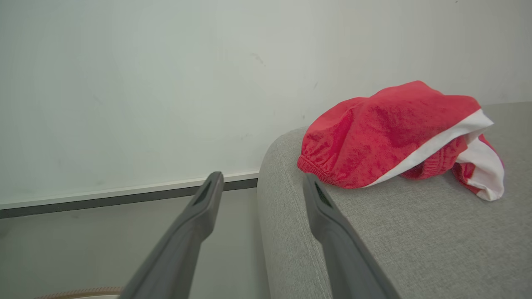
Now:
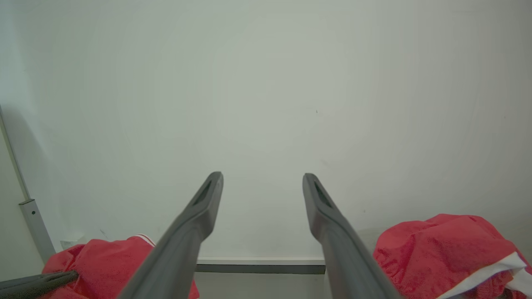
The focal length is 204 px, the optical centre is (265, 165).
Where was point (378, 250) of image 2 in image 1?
[307, 136]
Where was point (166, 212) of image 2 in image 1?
[51, 138]
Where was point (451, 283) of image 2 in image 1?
[394, 161]
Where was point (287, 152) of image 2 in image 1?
[204, 38]
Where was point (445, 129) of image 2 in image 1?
[392, 11]
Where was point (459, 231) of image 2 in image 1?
[410, 92]
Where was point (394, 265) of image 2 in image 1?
[325, 150]
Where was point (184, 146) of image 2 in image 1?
[44, 34]
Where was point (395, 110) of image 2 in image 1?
out of view
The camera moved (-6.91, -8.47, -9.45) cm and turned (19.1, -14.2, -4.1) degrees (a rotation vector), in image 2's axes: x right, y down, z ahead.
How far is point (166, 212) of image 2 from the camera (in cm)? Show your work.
Match in image 1: (51, 138)
Lens distortion: too large to triangulate
Depth by eye ≈ 76.8 cm
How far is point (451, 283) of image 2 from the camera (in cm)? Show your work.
Match in image 1: (394, 161)
Lens distortion: too large to triangulate
Depth by eye ≈ 24.4 cm
